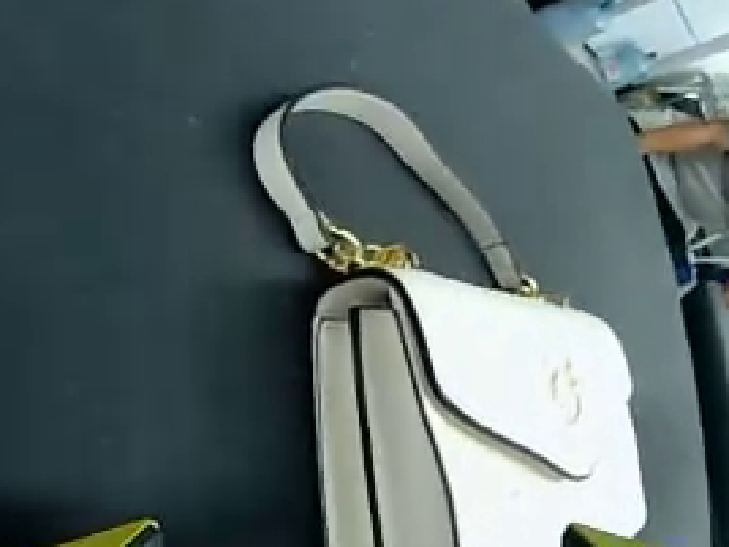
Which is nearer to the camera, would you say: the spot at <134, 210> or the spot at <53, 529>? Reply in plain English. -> The spot at <53, 529> is in front.
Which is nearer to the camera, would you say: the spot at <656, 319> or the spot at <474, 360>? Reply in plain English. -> The spot at <474, 360> is in front.
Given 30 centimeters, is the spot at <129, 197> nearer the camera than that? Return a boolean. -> True
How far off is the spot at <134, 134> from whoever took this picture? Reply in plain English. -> Looks like 18.6 centimeters.
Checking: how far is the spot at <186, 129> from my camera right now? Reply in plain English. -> About 20.3 centimeters from the camera.
